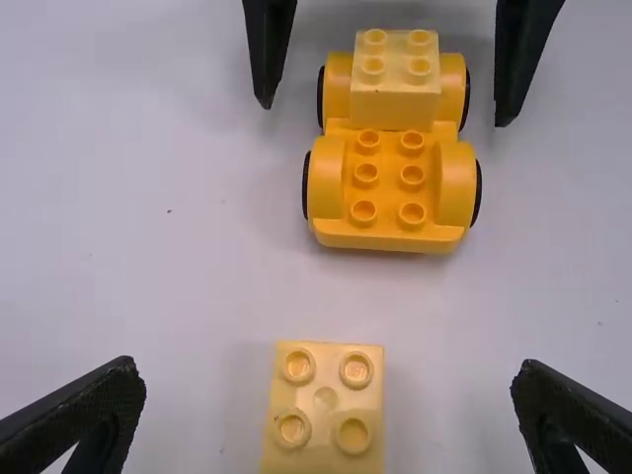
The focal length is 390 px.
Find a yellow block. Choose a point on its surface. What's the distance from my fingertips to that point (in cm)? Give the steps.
Where the fingertips would meet: at (326, 380), depth ≈ 9.5 cm
Yellow block: at (326, 419), depth ≈ 10.2 cm
Ahead = object depth - fingertip depth = 10.2 - 9.5 = 0.7 cm
Right of the fingertips ≈ 0.0 cm
Down from the fingertips ≈ 1.3 cm
Total distance = sqrt(ahead^2 + right^2 + down^2) = sqrt(0.7^2 + 0.0^2 + 1.3^2) = 1.5 cm
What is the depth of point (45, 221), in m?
0.165
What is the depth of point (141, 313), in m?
0.142
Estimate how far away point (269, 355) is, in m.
0.132
